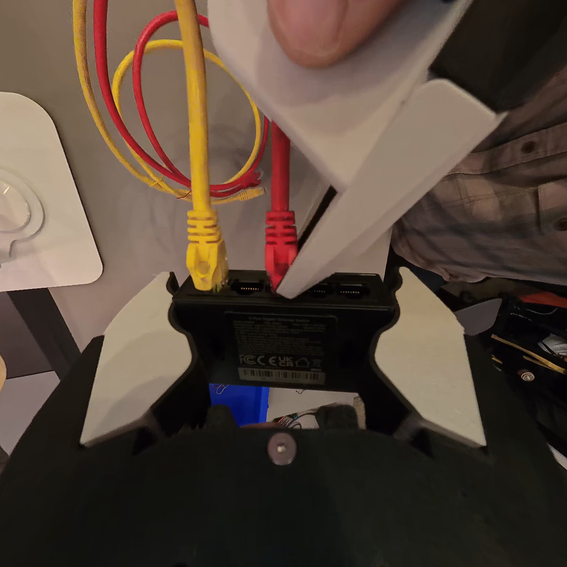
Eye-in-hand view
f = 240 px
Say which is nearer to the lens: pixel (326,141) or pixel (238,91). pixel (326,141)
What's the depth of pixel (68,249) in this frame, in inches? 13.0 inches.
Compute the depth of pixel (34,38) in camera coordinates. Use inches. Approximately 9.7 inches.
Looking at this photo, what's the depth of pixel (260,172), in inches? I'd say 13.8 inches.
